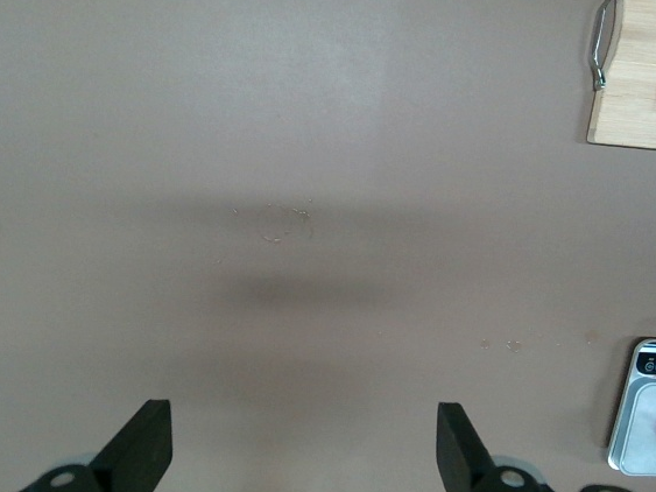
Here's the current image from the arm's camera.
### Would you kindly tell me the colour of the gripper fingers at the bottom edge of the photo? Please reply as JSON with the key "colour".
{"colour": "black"}

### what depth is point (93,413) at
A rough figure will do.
60cm

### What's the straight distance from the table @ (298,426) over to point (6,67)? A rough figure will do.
55cm

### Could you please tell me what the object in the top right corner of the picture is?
It is a wooden board with a metal handle, only partly in view.

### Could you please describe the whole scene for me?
The photo looks down on a plain, greyish-beige surface that is mostly empty, with a few water droplets and a faint wet ring on it. Some items are partly visible along the right side, and the two fingers of a gripper reach in from the bottom edge.

